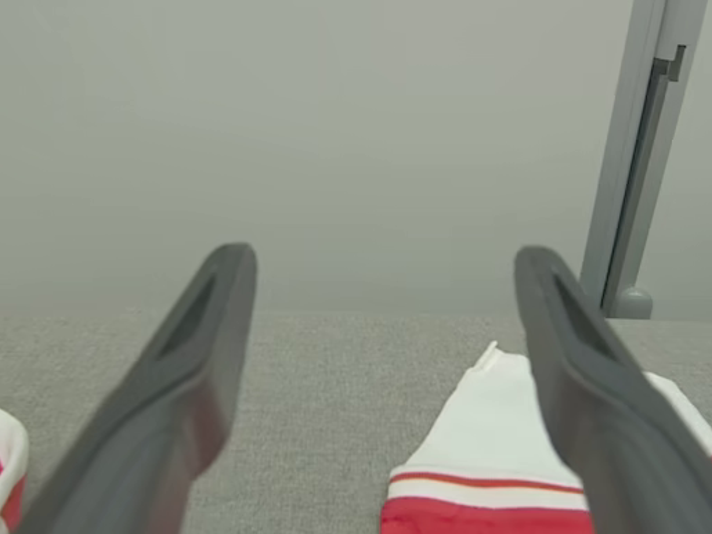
Operator: Compute the depth of the point at (459, 176) in camera coordinates.
Robot: About 67.6 centimetres.
Operator: Compute the depth of the point at (328, 165) in camera coordinates.
Robot: About 67.9 centimetres.
Operator: Compute the depth of the point at (423, 50) in camera coordinates.
Robot: About 62.1 centimetres.
Operator: Compute the depth of the point at (358, 516) in camera coordinates.
Robot: About 27.7 centimetres.
